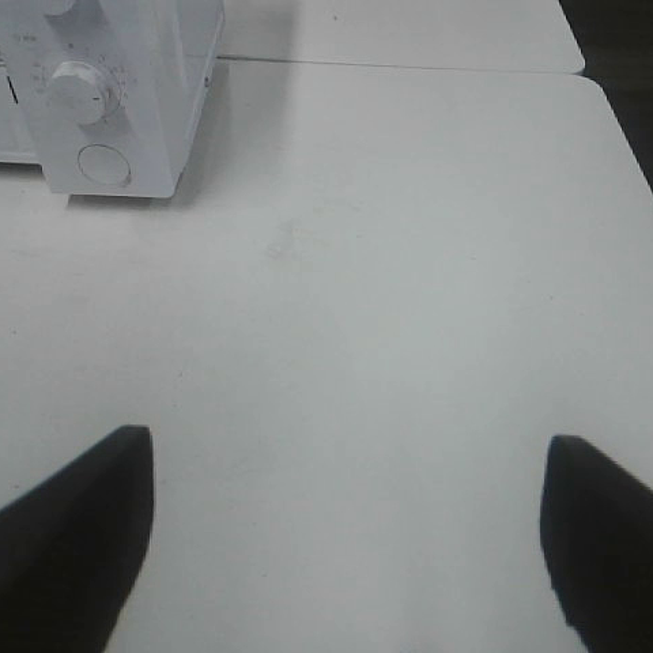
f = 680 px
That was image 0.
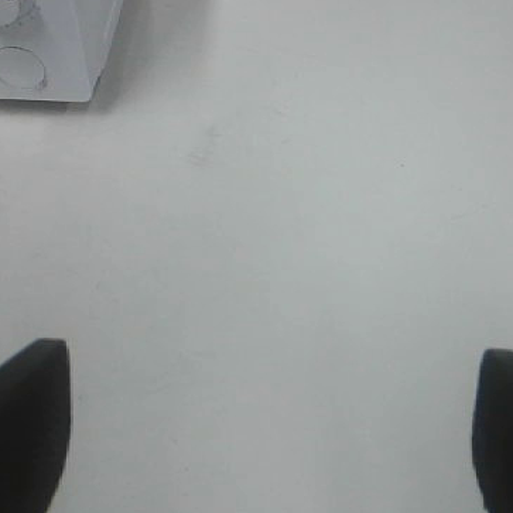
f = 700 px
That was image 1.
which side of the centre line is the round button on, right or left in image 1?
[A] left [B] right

A

